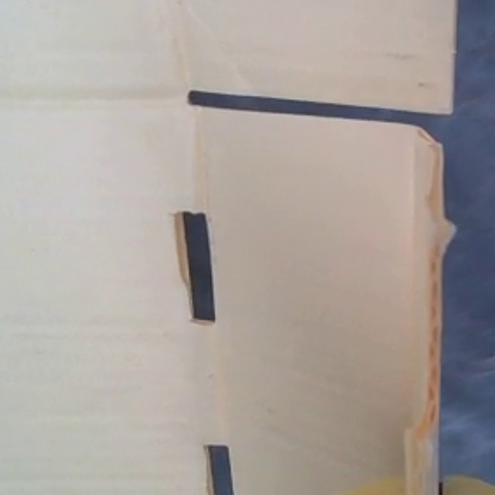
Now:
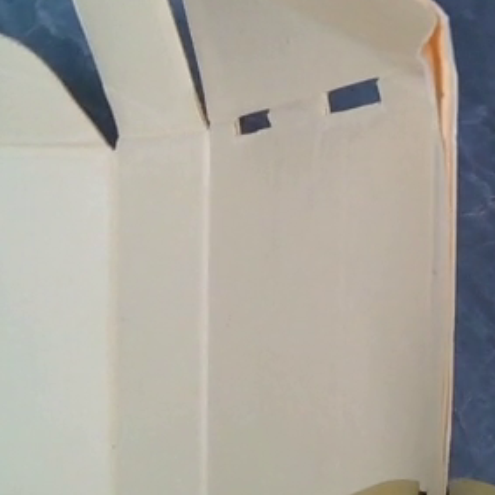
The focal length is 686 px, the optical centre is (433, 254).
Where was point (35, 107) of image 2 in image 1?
out of view
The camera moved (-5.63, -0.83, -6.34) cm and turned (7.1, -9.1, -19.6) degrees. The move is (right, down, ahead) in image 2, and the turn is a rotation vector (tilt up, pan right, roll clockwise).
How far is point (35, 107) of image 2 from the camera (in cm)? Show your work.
Match in image 1: out of view, so can't triangulate
Depth ≈ 20.4 cm
